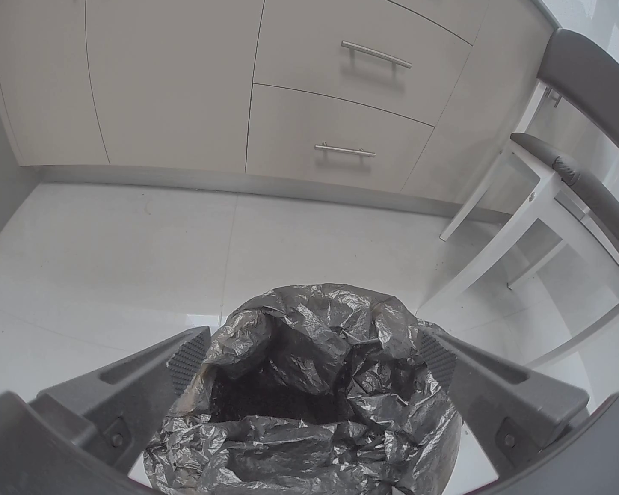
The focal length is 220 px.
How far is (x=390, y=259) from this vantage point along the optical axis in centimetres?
61.4

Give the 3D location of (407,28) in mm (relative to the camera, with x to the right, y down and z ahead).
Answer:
(196, -422, 285)

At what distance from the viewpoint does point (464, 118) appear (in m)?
0.45

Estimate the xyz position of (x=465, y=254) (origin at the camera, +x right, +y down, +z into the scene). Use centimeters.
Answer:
(57.0, 3.6, 71.4)

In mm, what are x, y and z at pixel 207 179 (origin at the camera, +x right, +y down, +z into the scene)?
(-296, -193, 589)

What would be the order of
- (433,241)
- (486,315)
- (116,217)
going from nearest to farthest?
(116,217), (486,315), (433,241)

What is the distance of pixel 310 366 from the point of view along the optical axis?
18.0 cm

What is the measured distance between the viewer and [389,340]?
0.16 meters

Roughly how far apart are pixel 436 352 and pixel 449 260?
0.73 meters

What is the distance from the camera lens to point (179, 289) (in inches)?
16.48

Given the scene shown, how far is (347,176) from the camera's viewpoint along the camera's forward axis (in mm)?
573

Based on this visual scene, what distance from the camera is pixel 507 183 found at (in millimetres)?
646

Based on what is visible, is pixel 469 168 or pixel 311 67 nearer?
pixel 311 67

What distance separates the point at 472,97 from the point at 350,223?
0.49m

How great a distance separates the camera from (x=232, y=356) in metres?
0.15

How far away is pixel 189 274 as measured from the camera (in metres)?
0.45

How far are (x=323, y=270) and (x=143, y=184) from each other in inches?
23.47

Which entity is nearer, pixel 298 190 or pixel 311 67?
pixel 311 67

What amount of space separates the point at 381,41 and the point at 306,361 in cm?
53.1

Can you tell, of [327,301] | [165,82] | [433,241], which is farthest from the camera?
[433,241]

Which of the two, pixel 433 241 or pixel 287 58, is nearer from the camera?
pixel 287 58

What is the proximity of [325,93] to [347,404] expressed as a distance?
512 millimetres

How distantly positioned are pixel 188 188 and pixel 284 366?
1.973ft
